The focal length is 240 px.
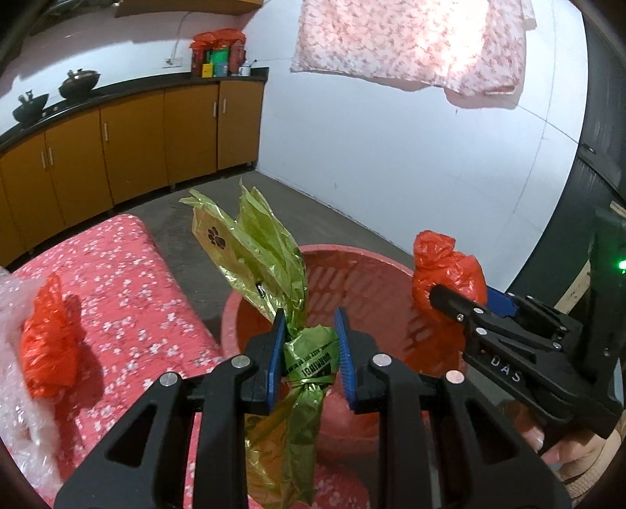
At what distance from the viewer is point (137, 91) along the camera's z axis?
84.3 centimetres

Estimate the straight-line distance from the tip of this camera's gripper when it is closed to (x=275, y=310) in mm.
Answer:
24

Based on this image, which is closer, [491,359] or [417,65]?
[491,359]

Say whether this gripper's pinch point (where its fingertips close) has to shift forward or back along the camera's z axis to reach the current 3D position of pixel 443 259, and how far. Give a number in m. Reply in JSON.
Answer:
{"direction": "forward", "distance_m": 0.050}

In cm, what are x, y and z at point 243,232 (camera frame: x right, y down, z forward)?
(-3.4, -1.1, 11.6)

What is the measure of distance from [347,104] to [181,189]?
1223mm

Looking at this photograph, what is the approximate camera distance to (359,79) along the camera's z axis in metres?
1.004

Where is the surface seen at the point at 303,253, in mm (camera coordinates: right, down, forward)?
(-12, -2, 329)

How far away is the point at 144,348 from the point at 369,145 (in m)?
1.265

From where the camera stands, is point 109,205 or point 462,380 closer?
point 462,380

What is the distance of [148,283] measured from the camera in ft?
0.783

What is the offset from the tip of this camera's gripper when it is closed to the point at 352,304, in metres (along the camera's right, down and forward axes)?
(0.066, 0.046, 0.260)

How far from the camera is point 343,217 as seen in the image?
4.760 feet

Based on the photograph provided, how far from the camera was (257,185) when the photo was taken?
1646 mm

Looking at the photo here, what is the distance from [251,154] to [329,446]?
6.303ft

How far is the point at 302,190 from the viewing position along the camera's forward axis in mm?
1620

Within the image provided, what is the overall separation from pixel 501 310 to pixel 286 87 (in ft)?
5.570

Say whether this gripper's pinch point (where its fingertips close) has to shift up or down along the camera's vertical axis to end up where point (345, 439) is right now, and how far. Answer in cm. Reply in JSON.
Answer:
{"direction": "down", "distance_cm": 10.6}

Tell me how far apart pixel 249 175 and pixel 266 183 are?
0.207 metres

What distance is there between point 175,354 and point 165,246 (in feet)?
3.418

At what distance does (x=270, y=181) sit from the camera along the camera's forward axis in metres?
1.743

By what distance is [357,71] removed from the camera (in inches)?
38.14

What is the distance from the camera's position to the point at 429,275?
0.600ft

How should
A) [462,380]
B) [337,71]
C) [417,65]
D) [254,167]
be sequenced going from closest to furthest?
1. [462,380]
2. [417,65]
3. [337,71]
4. [254,167]

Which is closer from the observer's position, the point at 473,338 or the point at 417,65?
the point at 473,338

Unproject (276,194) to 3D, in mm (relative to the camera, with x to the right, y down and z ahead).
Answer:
(-245, -407, 1574)

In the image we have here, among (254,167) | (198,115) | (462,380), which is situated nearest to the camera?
(462,380)
